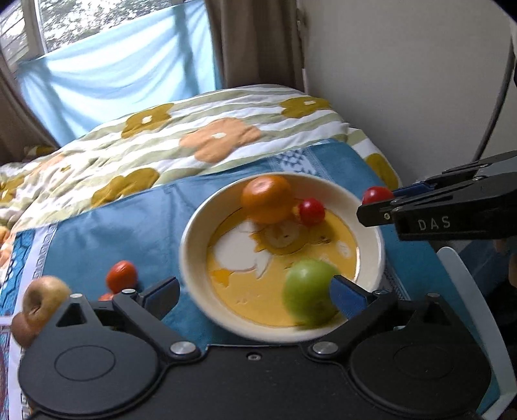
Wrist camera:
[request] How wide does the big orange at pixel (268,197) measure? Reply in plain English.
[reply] About 0.06 meters across.
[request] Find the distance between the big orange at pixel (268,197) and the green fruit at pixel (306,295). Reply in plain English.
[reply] Just about 0.12 meters.
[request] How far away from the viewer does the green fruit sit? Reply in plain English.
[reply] It's roughly 0.17 meters from the lens.
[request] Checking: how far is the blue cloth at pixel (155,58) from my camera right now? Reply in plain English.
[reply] It's about 1.12 meters away.
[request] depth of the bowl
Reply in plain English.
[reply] Roughly 0.27 meters from the viewpoint.
